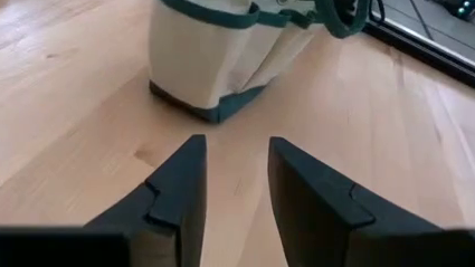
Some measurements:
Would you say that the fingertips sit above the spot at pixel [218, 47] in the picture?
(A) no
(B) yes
(A)
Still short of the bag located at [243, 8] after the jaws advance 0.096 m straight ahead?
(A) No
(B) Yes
(B)
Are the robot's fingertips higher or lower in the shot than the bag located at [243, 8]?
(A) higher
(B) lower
(B)
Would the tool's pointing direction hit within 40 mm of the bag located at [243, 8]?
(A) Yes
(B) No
(A)
